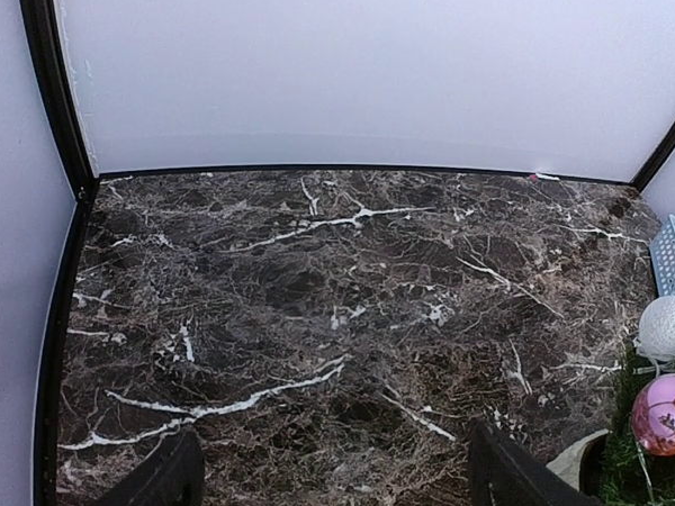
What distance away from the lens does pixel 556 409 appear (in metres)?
0.362

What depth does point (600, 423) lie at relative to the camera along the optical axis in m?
0.356

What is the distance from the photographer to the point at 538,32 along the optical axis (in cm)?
44.6

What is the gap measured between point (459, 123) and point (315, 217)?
283 mm

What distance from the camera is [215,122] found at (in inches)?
18.70

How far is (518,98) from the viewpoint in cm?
54.0

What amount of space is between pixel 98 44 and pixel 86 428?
41.1 cm

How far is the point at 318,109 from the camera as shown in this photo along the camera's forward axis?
497 mm

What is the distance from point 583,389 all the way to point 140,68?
2.166ft

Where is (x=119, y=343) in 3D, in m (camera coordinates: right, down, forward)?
(-0.210, 0.088, 0.327)

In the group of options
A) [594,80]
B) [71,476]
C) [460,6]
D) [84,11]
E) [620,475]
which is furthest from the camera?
[594,80]

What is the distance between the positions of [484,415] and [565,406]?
0.375 feet

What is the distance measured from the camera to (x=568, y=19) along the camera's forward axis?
43.3cm

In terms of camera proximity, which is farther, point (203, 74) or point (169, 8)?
point (203, 74)

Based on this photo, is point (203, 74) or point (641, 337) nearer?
point (641, 337)

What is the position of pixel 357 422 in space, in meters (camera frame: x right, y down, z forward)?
(0.018, 0.153, 0.327)

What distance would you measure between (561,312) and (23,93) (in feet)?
2.312

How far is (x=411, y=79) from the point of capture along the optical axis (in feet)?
1.589

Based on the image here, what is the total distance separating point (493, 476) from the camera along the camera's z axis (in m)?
0.079

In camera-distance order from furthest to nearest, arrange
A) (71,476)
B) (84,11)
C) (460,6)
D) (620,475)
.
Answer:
(460,6), (84,11), (71,476), (620,475)

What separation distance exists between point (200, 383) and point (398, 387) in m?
0.187

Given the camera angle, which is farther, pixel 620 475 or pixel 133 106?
pixel 133 106

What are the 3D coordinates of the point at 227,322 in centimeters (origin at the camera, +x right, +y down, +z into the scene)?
(-10.8, 6.8, 36.7)
